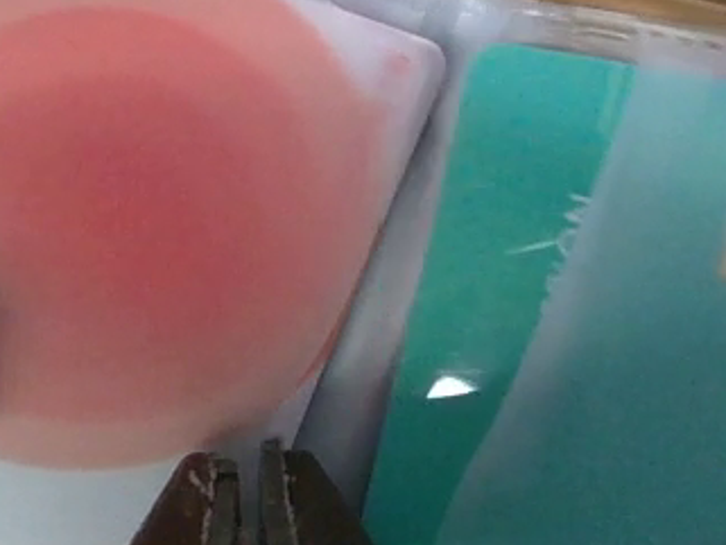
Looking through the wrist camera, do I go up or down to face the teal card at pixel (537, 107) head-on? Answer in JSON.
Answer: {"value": "up"}
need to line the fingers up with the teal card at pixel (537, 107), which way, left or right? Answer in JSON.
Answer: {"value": "right"}
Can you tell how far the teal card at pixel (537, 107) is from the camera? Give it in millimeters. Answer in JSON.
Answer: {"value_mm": 75}
